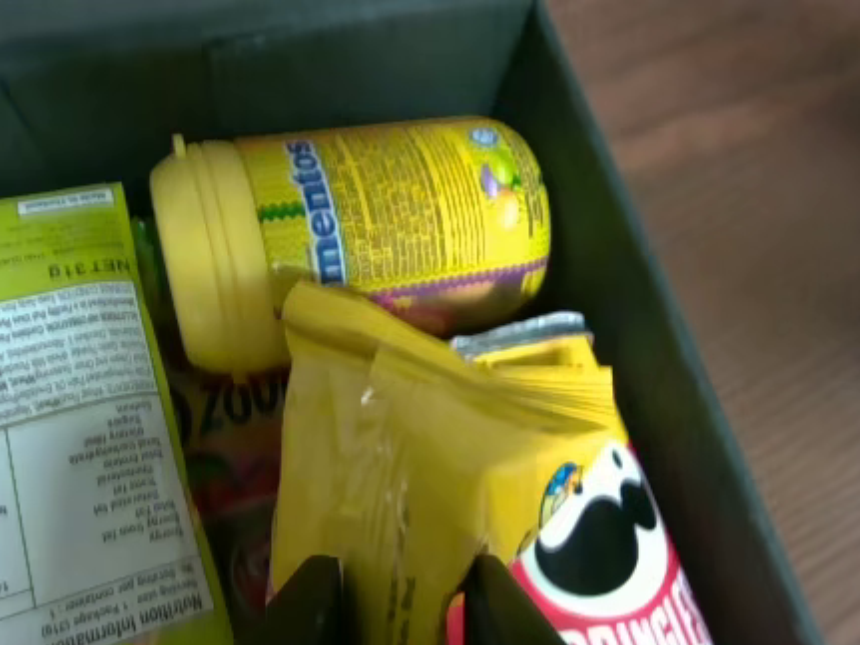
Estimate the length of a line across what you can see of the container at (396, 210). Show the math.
Physical size ~ 8.3 cm
Opposite edges: (166, 257), (546, 232)
Size in pixels = sqrt((546 - 166)**2 + (257 - 232)**2) = 381 px
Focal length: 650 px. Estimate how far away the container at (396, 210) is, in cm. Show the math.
Distance from the camera = focal length * physical size / size in pixels = 650 * 8.3 / 381 = 14.2 cm
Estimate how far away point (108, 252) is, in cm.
13.5
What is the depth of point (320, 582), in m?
0.08
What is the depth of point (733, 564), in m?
0.13
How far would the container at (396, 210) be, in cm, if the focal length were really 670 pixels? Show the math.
Distance from the camera = focal length * physical size / size in pixels = 670 * 8.3 / 381 = 14.6 cm
